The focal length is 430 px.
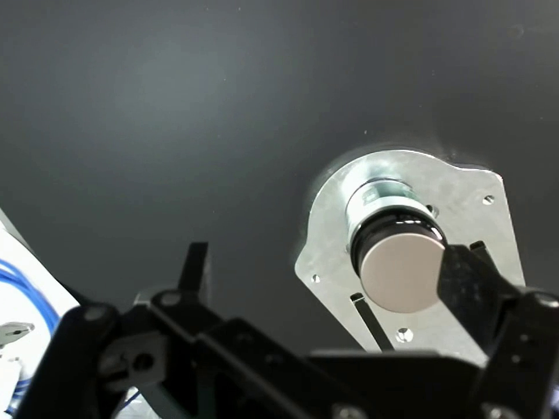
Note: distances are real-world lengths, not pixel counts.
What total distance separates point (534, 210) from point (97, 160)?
403 millimetres

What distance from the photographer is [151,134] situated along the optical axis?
1.306 ft

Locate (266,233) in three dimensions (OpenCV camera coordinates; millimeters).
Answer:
(-13, 24, 416)

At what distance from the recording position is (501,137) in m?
0.367

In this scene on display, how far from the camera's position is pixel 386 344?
42.2cm

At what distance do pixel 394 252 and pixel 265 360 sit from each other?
0.191 m

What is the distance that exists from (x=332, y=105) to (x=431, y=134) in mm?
87

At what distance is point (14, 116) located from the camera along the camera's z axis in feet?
1.347

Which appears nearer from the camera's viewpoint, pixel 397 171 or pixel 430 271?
pixel 430 271

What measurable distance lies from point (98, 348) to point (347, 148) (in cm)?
31.9

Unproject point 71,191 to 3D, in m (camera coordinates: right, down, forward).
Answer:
(-0.215, -0.018, 0.428)

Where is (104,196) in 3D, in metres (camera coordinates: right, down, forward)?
(-0.179, -0.013, 0.424)

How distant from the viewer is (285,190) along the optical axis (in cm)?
40.0

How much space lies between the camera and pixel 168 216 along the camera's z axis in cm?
42.2

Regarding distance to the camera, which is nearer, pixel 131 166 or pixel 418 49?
pixel 418 49

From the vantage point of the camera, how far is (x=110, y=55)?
1.249 ft

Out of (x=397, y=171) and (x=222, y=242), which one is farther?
(x=222, y=242)

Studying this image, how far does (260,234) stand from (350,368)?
326mm

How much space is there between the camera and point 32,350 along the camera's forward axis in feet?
1.696

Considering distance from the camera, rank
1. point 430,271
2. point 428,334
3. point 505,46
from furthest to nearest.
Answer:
1. point 428,334
2. point 505,46
3. point 430,271

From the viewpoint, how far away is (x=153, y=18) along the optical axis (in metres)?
0.367

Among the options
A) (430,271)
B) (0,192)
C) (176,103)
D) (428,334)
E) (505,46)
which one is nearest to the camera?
(430,271)
